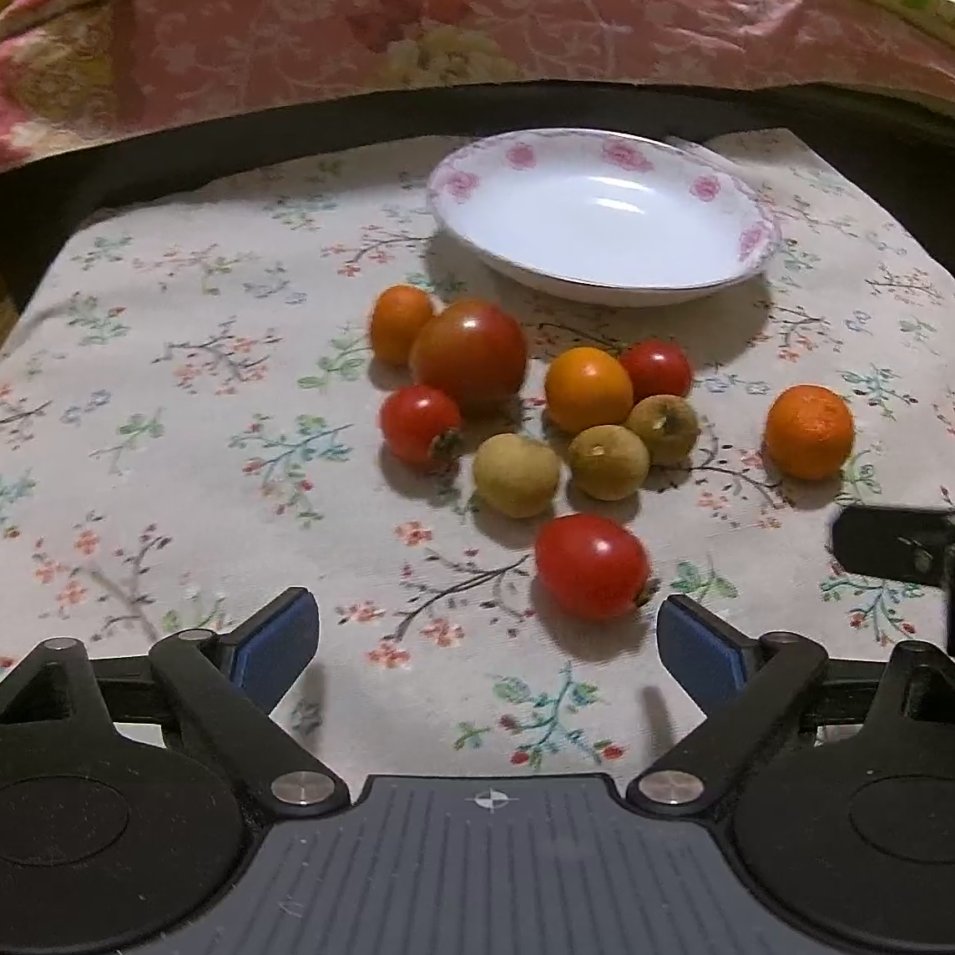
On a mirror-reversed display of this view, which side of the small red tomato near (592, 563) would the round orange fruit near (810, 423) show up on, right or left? Left.
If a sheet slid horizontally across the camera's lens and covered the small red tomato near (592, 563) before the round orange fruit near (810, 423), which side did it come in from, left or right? Left.
